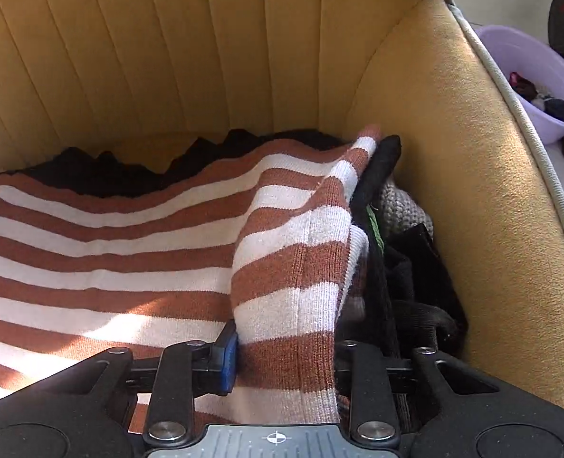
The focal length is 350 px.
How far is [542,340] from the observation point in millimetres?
108

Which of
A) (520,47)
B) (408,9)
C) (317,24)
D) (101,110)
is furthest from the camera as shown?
(520,47)

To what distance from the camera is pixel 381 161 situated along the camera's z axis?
16.8 centimetres

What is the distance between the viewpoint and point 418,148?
0.176 m

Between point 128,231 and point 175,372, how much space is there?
0.602 feet

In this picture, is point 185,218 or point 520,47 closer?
point 185,218

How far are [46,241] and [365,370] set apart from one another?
9.55 inches

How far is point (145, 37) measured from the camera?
221mm

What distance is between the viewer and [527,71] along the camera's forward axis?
933 mm

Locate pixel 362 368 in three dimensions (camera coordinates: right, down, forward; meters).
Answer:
(0.020, 0.034, 0.081)

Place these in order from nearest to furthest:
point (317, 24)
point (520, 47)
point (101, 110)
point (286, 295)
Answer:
point (286, 295) → point (317, 24) → point (101, 110) → point (520, 47)

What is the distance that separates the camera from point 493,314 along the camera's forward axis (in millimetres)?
130

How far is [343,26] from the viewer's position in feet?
0.658

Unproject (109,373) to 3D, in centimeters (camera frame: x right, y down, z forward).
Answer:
(-4.1, 3.4, 7.3)

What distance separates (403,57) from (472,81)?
4.9 centimetres

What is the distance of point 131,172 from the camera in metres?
0.286

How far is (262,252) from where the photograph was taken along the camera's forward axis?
11.9 cm

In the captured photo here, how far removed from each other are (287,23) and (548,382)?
9.84 inches

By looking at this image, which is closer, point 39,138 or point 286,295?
point 286,295

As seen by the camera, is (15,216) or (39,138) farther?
(39,138)

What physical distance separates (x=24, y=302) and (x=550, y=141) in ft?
4.021

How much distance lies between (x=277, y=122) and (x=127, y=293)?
16.9cm

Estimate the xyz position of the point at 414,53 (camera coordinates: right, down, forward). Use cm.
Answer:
(7.6, -10.1, 17.7)
